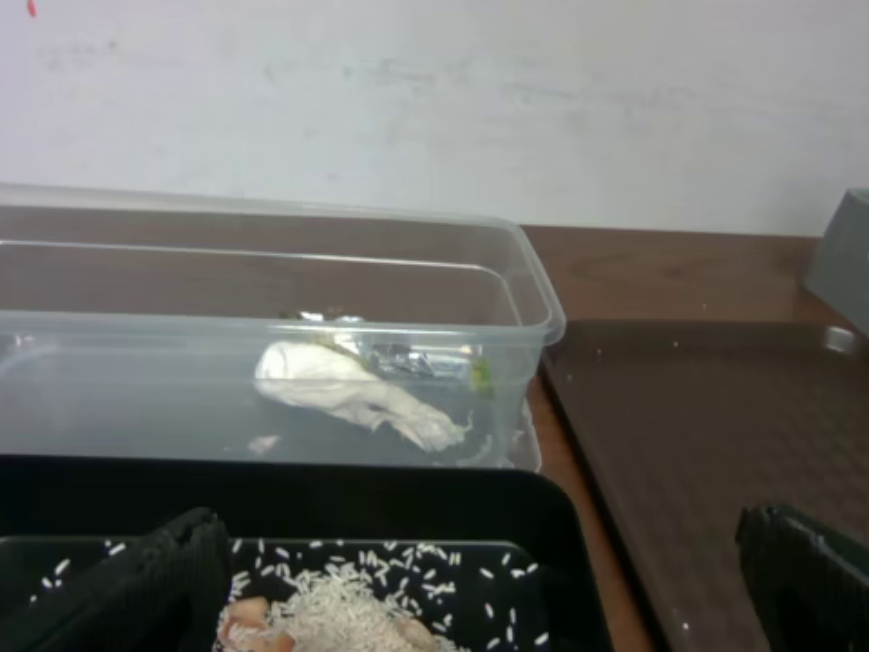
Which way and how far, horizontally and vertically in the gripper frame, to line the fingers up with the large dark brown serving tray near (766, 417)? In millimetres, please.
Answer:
195 millimetres to the right and 159 millimetres down
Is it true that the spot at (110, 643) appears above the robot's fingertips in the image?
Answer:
No
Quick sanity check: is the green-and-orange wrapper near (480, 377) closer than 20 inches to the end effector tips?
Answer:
Yes
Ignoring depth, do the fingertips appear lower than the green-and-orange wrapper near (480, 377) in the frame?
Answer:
Yes
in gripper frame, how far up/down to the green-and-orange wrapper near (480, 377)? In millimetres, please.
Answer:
75 millimetres down
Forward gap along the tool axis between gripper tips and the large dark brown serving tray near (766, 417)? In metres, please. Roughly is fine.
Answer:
0.26 metres
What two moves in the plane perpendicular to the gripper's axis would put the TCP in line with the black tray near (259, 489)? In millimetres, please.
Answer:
98 millimetres to the left and 107 millimetres down
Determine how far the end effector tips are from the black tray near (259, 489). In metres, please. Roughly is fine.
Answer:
0.19 metres
